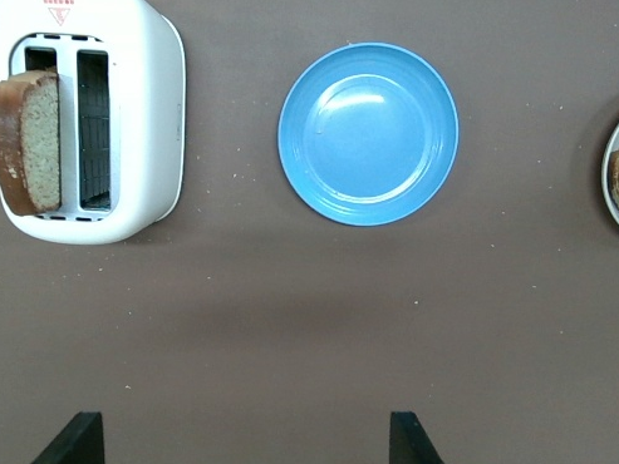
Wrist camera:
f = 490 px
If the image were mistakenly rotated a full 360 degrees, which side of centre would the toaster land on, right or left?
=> left
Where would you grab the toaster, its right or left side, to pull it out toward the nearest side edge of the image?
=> left
